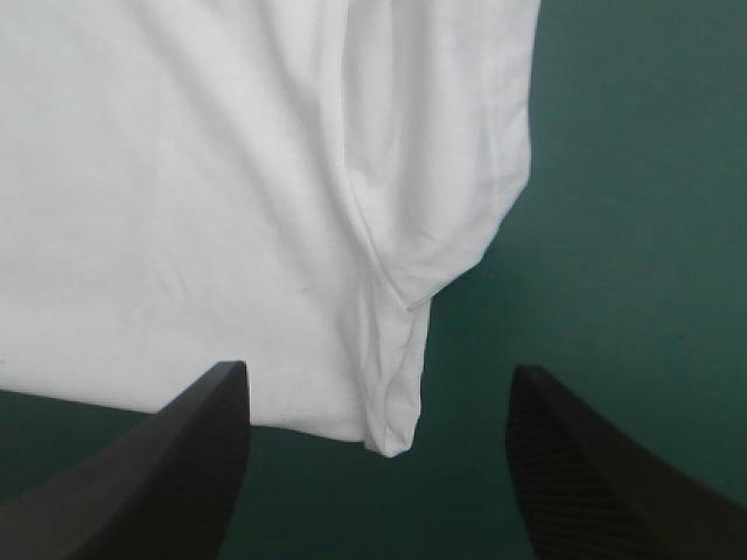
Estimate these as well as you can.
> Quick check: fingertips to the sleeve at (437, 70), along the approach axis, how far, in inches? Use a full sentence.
Along the gripper's pointing direction, the sleeve at (437, 70) lies ahead of the fingertips by 5.5 inches.
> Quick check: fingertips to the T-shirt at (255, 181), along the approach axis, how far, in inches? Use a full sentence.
Along the gripper's pointing direction, the T-shirt at (255, 181) lies ahead of the fingertips by 5.5 inches.
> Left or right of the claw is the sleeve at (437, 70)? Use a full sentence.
The side of the gripper that the sleeve at (437, 70) is on is the right.
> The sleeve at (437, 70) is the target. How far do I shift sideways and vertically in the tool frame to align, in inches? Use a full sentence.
To line the gripper up with the sleeve at (437, 70) in its own frame, it should move 1.0 inches right and 2.4 inches up.
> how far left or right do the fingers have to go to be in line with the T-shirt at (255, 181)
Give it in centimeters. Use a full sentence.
To line the gripper up with the T-shirt at (255, 181), it needs to move 5.2 centimeters left.
